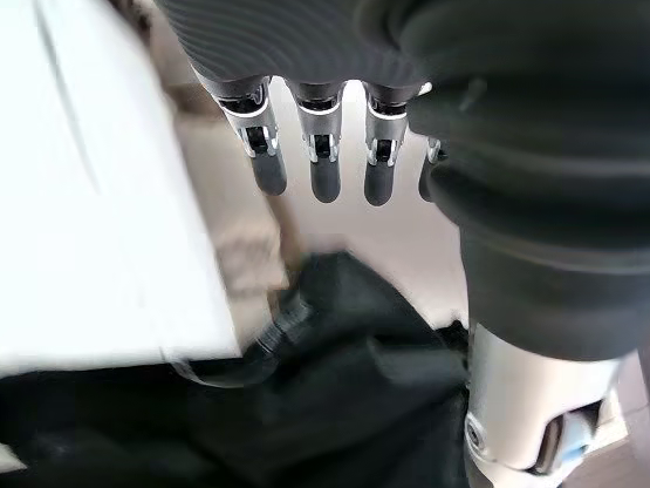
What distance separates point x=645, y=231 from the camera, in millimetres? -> It's roughly 46 millimetres from the lens.
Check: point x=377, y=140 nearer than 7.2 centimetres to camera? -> No
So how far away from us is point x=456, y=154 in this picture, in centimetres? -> 6 centimetres or so.
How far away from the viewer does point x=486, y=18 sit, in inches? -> It's roughly 2 inches from the lens.
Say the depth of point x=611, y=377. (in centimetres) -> Roughly 7 centimetres.
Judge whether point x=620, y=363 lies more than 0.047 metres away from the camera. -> Yes
